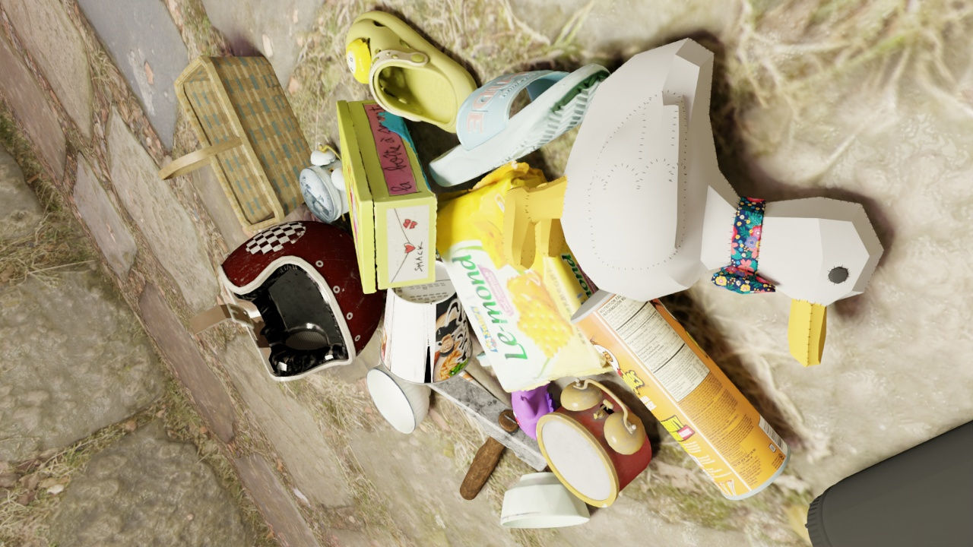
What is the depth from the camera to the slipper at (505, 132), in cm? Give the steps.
Edge pixels: (430, 163), (608, 74)
Physical size across the view ≈ 18.8 cm
Size in pixels = sqrt((608 - 430)^2 + (163 - 74)^2) = 199 px
Focal length ≈ 700 px
Depth = focal length * physical size / size in pixels = 700 * 18.8 / 199 = 66.1 cm
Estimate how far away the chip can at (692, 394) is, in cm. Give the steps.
Edge pixels: (598, 289), (769, 485)
Physical size across the view ≈ 23.8 cm
Size in pixels = sqrt((769 - 598)^2 + (485 - 289)^2) = 260 px
Depth = focal length * physical size / size in pixels = 700 * 23.8 / 260 = 64.1 cm
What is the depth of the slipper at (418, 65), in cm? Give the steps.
Edge pixels: (348, 30), (457, 114)
Physical size across the view ≈ 14.8 cm
Size in pixels = sqrt((457 - 348)^2 + (114 - 30)^2) = 138 px
Depth = focal length * physical size / size in pixels = 700 * 14.8 / 138 = 75.1 cm
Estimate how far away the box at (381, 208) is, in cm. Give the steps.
Edge pixels: (370, 100), (401, 286)
Physical size across the view ≈ 21.2 cm
Size in pixels = sqrt((401 - 370)^2 + (286 - 100)^2) = 189 px
Depth = focal length * physical size / size in pixels = 700 * 21.2 / 189 = 78.5 cm
